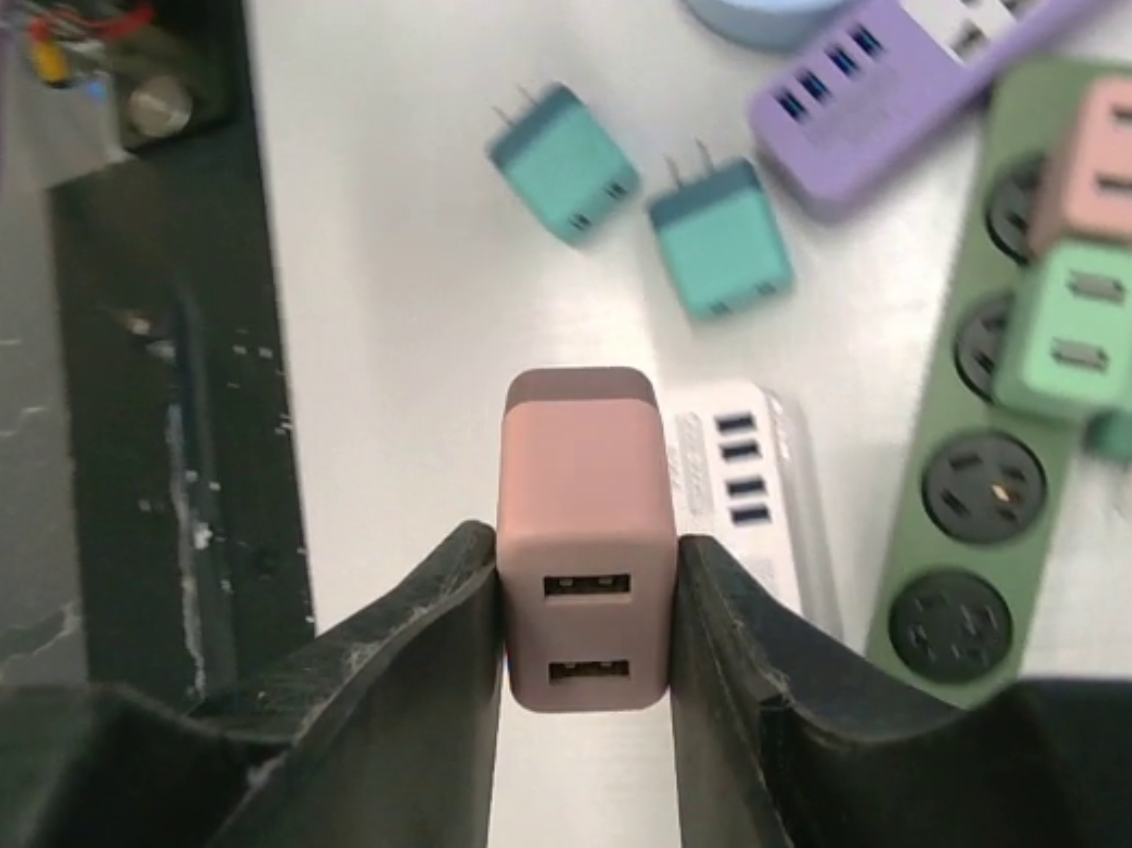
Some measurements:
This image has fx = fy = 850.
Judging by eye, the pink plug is thirteen centimetres from the camera.
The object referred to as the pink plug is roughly six centimetres long.
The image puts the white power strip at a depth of twenty-nine centimetres.
